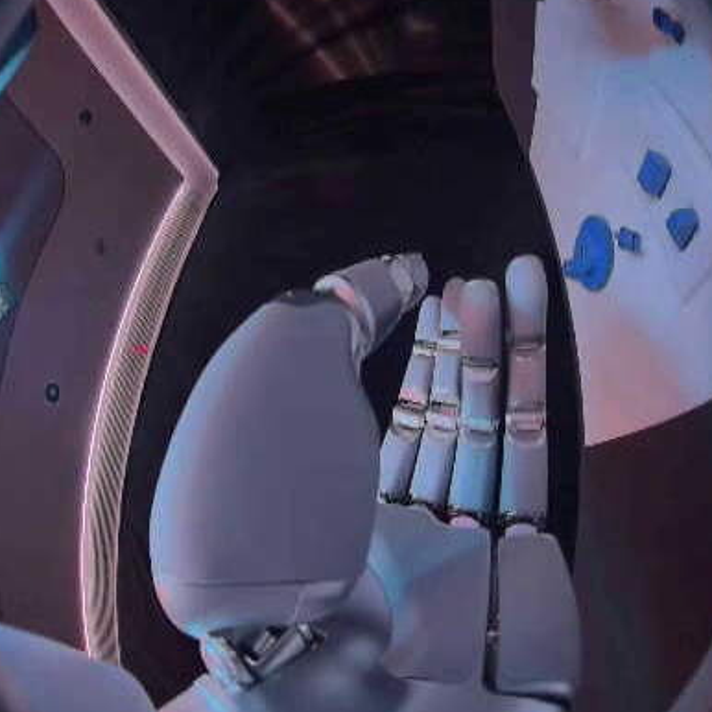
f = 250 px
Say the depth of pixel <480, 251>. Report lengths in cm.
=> 66.0 cm.
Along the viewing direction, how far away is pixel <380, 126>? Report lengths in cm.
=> 95.0 cm.
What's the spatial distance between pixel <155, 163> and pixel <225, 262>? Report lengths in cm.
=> 86.0 cm.
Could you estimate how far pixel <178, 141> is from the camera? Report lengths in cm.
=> 117.5 cm.
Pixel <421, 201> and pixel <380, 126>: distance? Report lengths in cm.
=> 45.5 cm.
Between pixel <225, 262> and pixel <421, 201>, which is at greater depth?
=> Pixel <225, 262>.
